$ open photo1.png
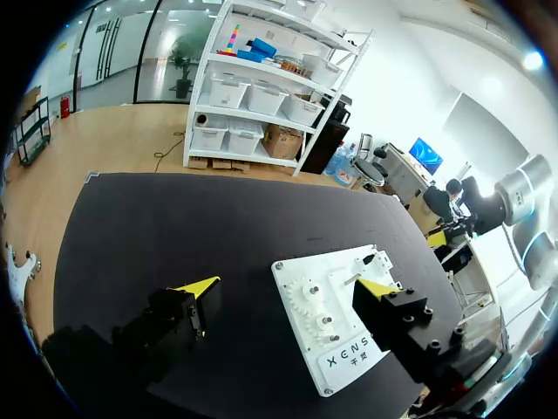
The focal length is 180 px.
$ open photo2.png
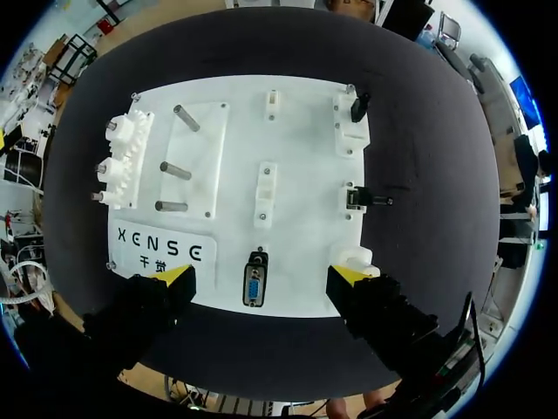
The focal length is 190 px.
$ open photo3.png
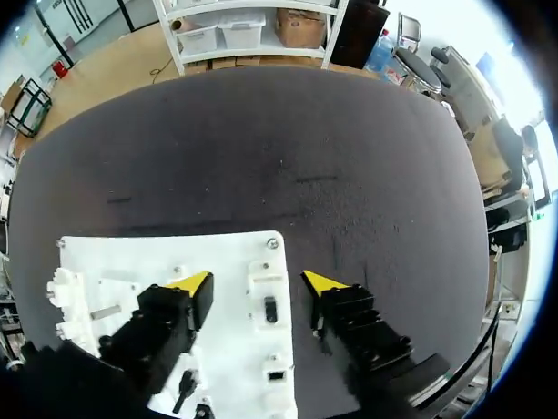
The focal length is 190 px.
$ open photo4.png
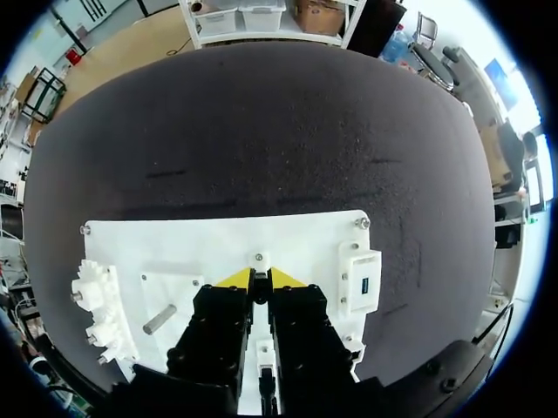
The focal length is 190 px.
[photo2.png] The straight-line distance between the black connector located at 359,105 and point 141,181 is 22.9 cm.
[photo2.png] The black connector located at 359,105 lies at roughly 12.1 cm from the camera.
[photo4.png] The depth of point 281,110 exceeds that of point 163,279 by 3.4 cm.
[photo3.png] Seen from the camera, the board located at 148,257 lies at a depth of 14.6 cm.
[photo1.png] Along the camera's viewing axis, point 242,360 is 18.1 cm out.
